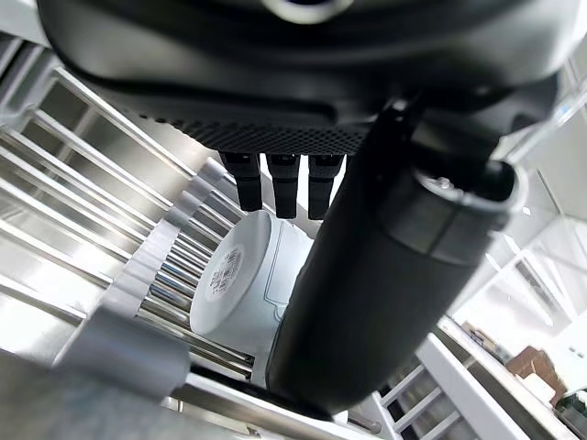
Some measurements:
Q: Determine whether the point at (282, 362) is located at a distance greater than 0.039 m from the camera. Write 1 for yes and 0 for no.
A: 1
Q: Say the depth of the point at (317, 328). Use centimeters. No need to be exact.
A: About 6 cm.
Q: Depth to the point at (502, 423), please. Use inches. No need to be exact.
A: About 6 in.
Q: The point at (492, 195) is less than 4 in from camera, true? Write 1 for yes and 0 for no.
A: 1
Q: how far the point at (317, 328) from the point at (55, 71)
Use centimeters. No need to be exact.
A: About 23 cm.
